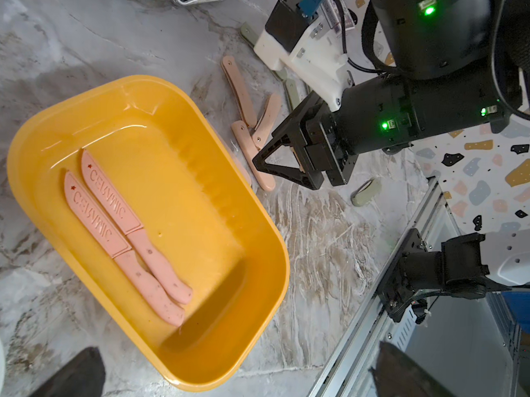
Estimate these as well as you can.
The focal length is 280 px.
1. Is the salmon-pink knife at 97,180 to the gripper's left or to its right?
Left, no doubt.
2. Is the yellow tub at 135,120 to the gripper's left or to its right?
Left, no doubt.
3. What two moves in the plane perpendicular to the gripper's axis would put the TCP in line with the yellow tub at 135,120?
Shift 4.2 inches left and 1.2 inches up.
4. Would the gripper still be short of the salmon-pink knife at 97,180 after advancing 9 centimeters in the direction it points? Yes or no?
Yes
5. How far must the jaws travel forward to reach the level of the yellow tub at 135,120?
Approx. 8.9 inches.
